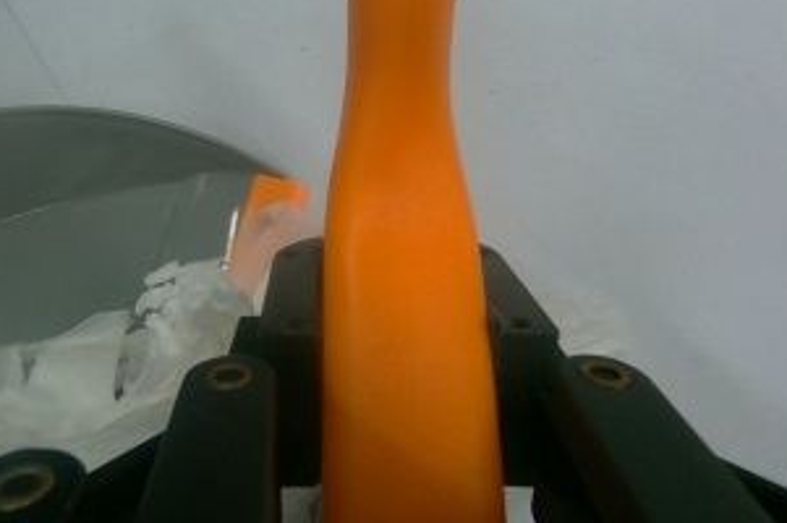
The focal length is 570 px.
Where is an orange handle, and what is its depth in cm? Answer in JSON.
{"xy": [414, 503], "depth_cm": 6.8}
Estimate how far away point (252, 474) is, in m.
0.06
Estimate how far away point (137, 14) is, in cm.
23.1
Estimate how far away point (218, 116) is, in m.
0.20
